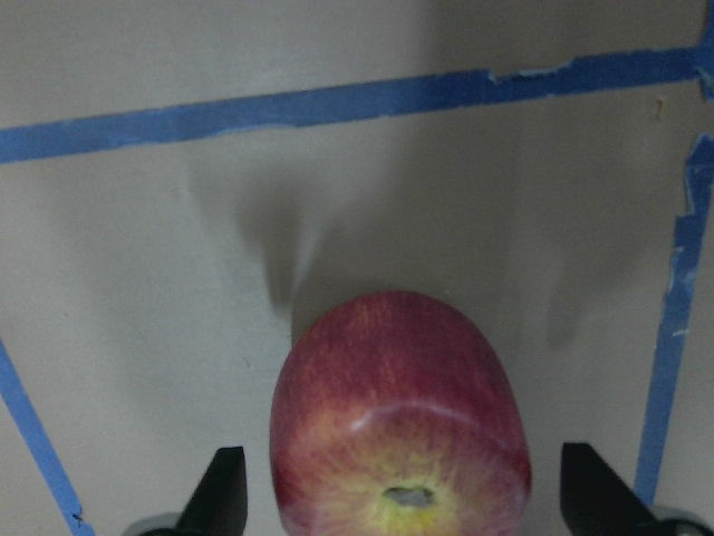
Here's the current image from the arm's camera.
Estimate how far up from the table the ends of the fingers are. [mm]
About 36 millimetres

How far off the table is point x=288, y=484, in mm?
About 60 millimetres

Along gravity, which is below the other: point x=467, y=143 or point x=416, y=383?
Point x=467, y=143

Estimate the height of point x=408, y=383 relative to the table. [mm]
About 52 millimetres

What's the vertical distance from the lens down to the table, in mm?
About 155 millimetres

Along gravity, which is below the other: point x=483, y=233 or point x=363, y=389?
Point x=483, y=233

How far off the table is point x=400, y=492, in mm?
About 63 millimetres

